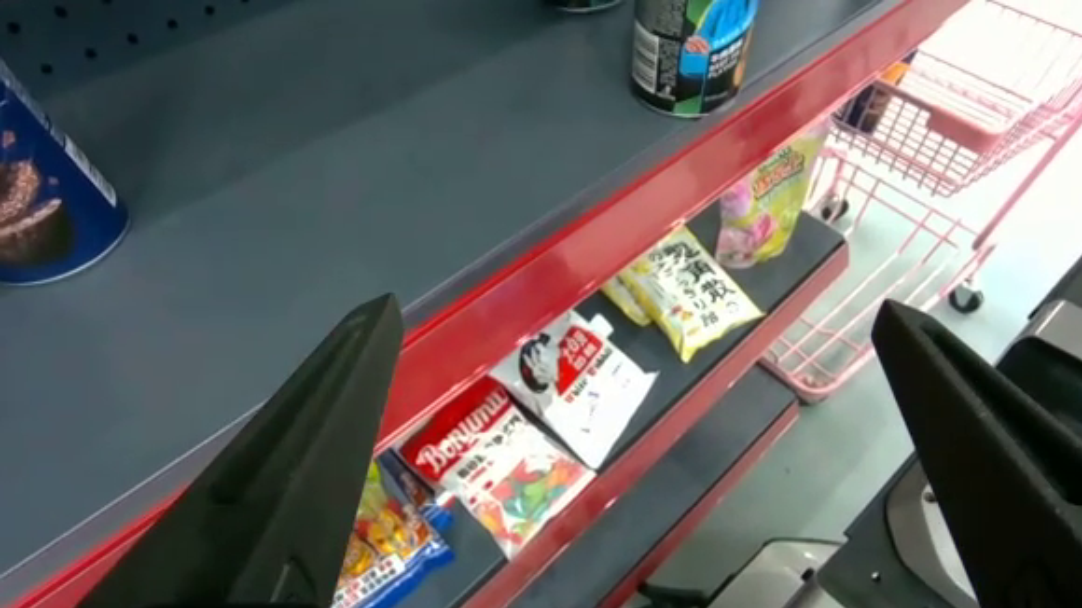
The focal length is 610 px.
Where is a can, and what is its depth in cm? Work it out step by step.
Location: (691, 30)
Endpoints: (633, 58), (745, 58)
Span in pixels = 745 − 633 = 112 px
Physical span ≈ 6.2 cm
Distance from the camera = focal length × physical span ÷ span in pixels = 610 × 6.2 ÷ 112 = 33.8 cm
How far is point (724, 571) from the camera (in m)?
1.12
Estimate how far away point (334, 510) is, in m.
0.09
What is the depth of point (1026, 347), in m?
0.43
